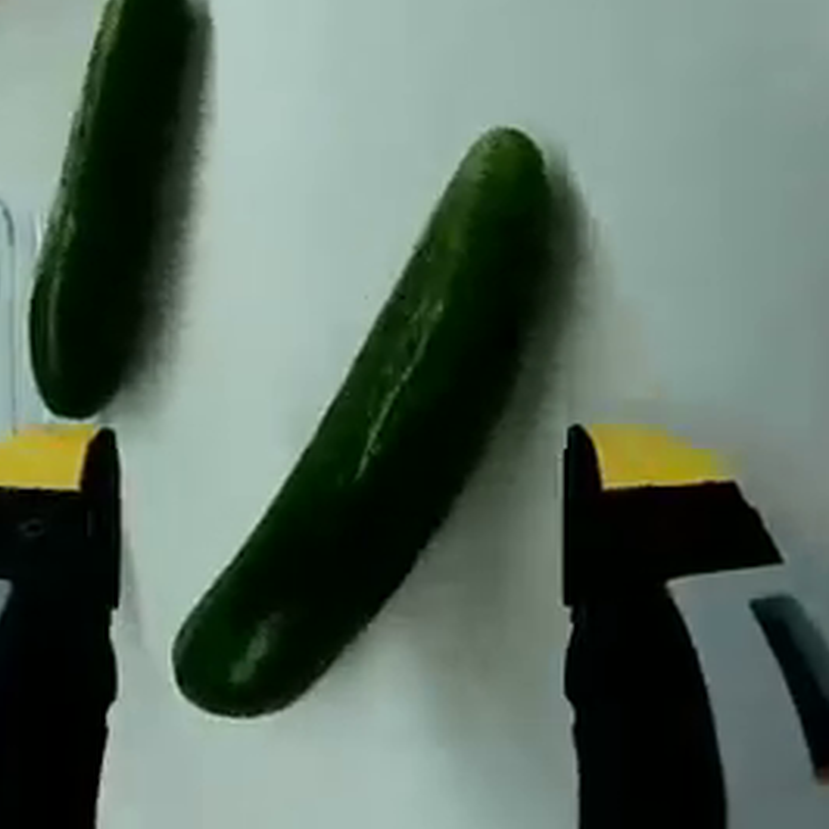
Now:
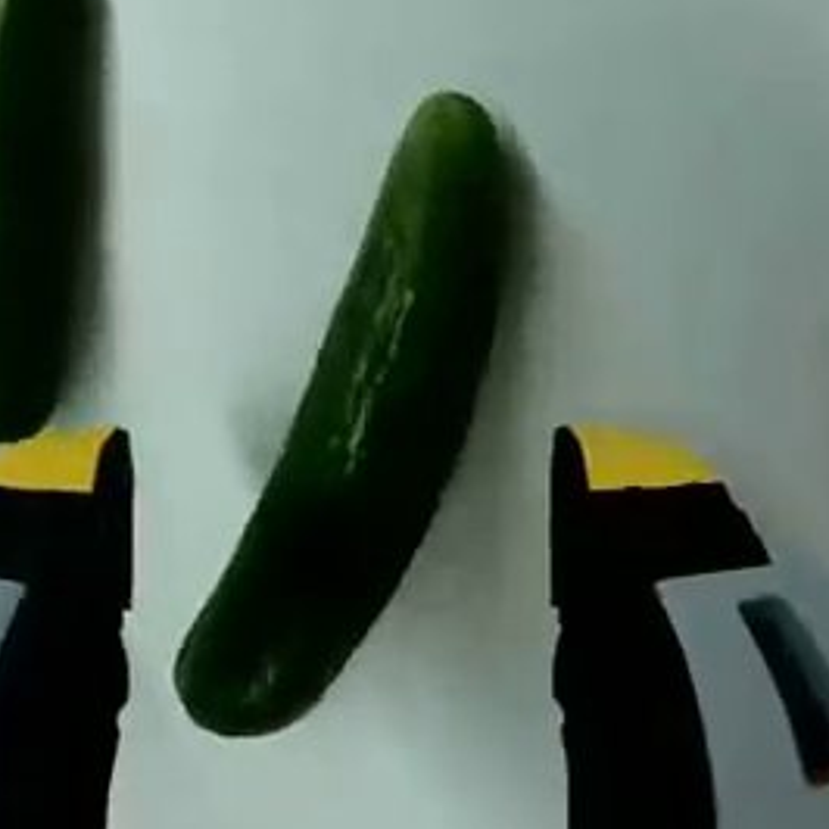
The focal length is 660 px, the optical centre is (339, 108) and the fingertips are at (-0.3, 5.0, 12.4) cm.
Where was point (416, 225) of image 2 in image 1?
[456, 250]
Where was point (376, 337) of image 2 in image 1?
[404, 344]
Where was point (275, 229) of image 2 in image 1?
[338, 249]
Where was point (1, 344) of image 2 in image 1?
[74, 334]
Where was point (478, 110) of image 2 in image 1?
[530, 146]
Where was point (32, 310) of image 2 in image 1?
[106, 304]
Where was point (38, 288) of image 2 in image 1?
[114, 285]
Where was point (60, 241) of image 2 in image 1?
[141, 245]
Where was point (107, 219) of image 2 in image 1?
[192, 227]
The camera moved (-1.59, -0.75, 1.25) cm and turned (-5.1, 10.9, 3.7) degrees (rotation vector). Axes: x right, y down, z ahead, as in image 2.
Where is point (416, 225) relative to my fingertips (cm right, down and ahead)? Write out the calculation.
Same point in image 1: (456, 250)
Lens distortion: small
Without the rotation = (456, 250) rotated by (5.1, -10.9, -3.7) degrees = (335, 184)
Shift in x = 335 - 416 = -81 px
Pixels from centre = 335 - 339 = -4 px
Depth = (focal length * move right - pixels from centre * move ahead) / shift = (660 * (-1.59) - (-4) * 1.25) / (-81) = (-1049.4 - (-5)) / (-81) = -1044.4 / (-81) = 12.9 cm
Right of the camera = (x - centre x) * depth / focal length = (416 - 339) * 12.9 / 660 = 1.5 cm
Down from the camera = (y - centre y) * depth / focal length = (225 - 108) * 12.9 / 660 = 2.3 cm
Offset = (right, down, depth) - fingertips = (1.5, 2.3, 12.9) - (-0.3, 5.0, 12.4) = (1.8, -2.7, 0.5) cm
Between the fingers? no
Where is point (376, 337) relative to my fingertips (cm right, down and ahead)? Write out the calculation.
Same point in image 1: (404, 344)
Lens distortion: small
Without the rotation = (404, 344) rotated by (5.1, -10.9, -3.7) degrees = (291, 278)
Shift in x = 291 - 376 = -85 px
Pixels from centre = 291 - 339 = -48 px
Depth = (focal length * move right - pixels from centre * move ahead) / shift = (660 * (-1.59) - (-48) * 1.25) / (-85) = (-1049.4 - (-60)) / (-85) = -989.4 / (-85) = 11.6 cm
Right of the camera: about 0.7 cm
Down from the camera: about 4.2 cm
Offset = (right, down, depth) - fingertips = (0.7, 4.2, 11.6) - (-0.3, 5.0, 12.4) = (1.0, -0.8, -0.8) cm
Between the fingers? yes
